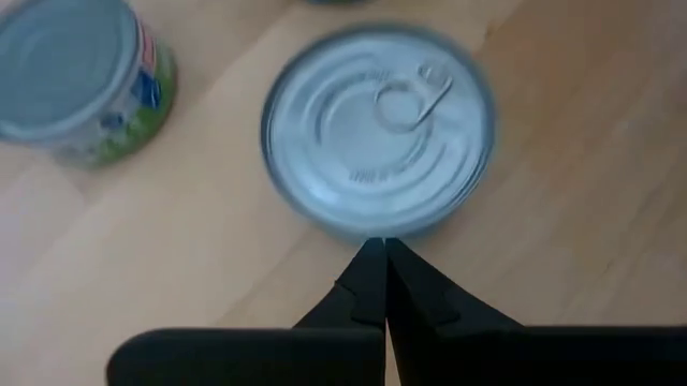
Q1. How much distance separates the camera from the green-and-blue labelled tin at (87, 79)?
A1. 15.4 cm

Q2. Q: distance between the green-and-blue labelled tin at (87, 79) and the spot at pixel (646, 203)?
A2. 24.4 cm

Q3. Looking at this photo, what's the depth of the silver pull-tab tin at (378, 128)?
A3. 12.4 cm

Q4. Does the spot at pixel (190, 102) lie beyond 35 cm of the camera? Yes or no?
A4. no

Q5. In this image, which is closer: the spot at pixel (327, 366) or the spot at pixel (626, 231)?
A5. the spot at pixel (327, 366)

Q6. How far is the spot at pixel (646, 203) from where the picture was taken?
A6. 13.8 cm

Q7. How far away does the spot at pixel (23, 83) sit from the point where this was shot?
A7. 15.9 cm

